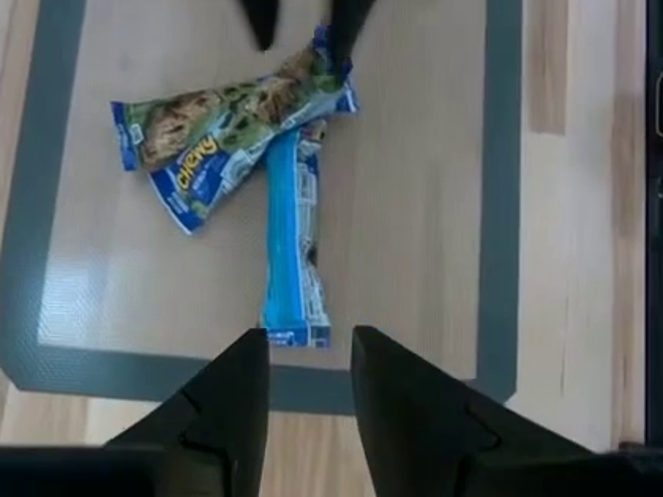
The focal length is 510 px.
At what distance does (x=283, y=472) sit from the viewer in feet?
0.90

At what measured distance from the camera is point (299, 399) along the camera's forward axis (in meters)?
0.28

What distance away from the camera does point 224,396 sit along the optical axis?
0.07 m

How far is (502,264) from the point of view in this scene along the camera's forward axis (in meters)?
0.32

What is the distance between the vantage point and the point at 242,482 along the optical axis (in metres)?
0.07

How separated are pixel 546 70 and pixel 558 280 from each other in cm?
13.4

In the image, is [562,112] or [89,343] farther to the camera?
[562,112]

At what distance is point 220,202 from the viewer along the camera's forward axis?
288mm

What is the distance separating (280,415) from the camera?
277mm

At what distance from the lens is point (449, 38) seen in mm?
336

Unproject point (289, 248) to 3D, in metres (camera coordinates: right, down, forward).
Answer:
(-0.022, 0.000, 0.265)

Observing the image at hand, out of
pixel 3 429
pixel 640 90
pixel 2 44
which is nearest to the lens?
pixel 3 429

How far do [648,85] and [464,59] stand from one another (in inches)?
4.89

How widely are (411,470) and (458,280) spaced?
246 millimetres

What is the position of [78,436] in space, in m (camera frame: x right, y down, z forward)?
(-0.134, 0.100, 0.253)

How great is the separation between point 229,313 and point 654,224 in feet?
0.89

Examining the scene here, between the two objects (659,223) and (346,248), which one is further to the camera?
(659,223)

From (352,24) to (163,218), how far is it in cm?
14.5

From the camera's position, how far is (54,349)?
256 mm

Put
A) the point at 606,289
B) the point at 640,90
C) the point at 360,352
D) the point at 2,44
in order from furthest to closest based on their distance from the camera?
1. the point at 640,90
2. the point at 606,289
3. the point at 2,44
4. the point at 360,352

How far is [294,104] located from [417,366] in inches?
7.93

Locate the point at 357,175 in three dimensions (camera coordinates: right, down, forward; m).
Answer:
(0.014, -0.043, 0.308)

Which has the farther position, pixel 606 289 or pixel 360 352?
pixel 606 289
